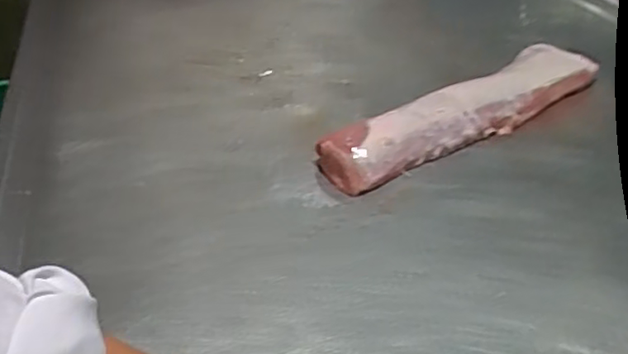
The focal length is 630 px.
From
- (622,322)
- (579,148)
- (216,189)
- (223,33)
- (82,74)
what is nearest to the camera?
(622,322)

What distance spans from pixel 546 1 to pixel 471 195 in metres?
0.77

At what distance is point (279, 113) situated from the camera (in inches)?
38.14

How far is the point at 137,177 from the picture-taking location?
2.726 feet

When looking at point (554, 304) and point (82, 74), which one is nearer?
point (554, 304)

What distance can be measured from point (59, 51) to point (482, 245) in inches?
36.04

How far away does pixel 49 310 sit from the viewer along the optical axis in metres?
0.28

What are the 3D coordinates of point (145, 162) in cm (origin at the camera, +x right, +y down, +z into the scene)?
(-23.1, -2.0, 86.3)

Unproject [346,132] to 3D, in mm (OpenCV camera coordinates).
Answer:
(43, -58, 831)

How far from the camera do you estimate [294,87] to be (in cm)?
103.8

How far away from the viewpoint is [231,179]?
838 mm

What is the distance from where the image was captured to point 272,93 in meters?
1.03

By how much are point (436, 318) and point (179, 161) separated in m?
0.42

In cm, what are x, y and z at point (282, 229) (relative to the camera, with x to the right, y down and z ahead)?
(-3.8, 6.2, 74.6)

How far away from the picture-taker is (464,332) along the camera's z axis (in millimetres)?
603

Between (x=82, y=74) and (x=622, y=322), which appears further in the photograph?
(x=82, y=74)

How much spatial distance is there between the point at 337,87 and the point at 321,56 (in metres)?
0.15

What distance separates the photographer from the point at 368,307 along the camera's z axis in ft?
2.08

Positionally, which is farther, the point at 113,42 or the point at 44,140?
the point at 113,42

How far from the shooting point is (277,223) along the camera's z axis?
0.75 m

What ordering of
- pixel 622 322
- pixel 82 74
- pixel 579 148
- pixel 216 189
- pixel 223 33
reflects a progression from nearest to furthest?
1. pixel 622 322
2. pixel 216 189
3. pixel 579 148
4. pixel 82 74
5. pixel 223 33

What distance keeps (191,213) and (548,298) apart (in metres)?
0.41

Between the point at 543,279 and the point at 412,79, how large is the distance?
543 mm
